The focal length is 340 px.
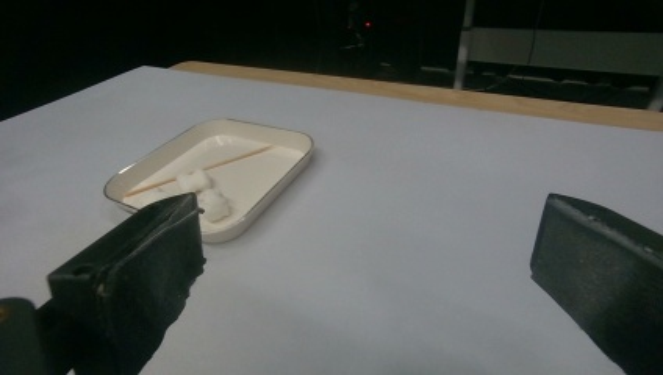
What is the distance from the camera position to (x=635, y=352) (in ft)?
0.214

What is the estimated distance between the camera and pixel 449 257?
22.9 centimetres

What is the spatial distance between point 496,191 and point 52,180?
0.427m

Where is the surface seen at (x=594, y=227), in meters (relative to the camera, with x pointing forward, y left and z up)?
(0.072, -0.057, -0.008)

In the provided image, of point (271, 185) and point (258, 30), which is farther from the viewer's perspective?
point (258, 30)

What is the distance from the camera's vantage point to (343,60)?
6.009 ft

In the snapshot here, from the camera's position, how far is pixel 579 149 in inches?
12.29

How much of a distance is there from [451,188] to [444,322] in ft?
0.409

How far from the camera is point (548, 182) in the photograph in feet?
0.919

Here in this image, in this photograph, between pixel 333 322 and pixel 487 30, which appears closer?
pixel 333 322

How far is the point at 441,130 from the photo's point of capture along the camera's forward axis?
1.172 feet

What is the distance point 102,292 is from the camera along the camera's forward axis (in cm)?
5.5

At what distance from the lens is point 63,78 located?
769 millimetres

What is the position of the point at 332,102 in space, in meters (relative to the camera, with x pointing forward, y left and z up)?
(0.435, -0.003, 0.110)

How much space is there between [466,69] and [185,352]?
177.0 centimetres

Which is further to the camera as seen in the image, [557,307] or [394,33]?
[394,33]

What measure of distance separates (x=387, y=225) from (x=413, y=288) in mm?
56
